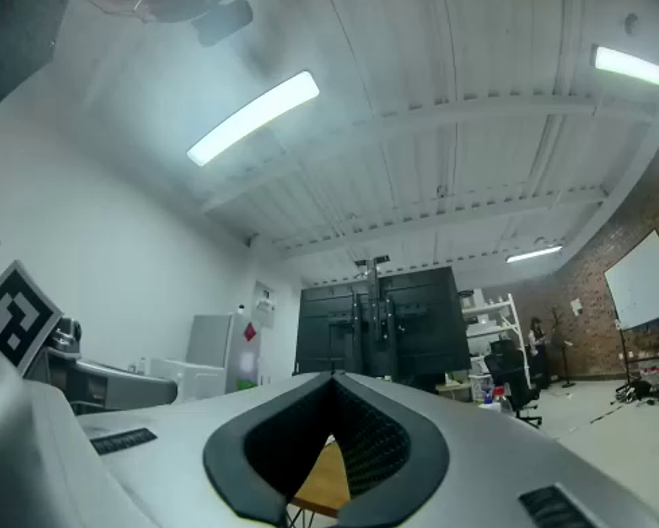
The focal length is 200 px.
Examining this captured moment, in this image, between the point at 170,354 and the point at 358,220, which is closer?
the point at 170,354

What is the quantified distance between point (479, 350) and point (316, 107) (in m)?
4.719

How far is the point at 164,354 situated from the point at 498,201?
4.737m

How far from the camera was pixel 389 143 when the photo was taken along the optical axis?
196.0 cm

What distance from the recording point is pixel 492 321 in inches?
139.10

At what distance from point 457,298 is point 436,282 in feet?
0.646

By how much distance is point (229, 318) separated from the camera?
1858 mm

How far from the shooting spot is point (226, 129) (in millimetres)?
1311

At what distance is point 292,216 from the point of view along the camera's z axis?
2969mm

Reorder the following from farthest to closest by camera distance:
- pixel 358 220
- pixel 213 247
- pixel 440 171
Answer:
pixel 358 220
pixel 213 247
pixel 440 171

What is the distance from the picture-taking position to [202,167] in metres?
2.058

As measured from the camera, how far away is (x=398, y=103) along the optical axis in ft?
5.107

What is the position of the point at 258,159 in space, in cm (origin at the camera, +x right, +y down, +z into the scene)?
(-78.8, -116.2, 206.4)

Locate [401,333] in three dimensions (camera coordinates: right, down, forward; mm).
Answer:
(496, 479, 1309)

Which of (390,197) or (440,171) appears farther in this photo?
(390,197)

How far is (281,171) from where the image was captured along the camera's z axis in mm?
1991

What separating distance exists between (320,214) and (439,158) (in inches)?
69.16
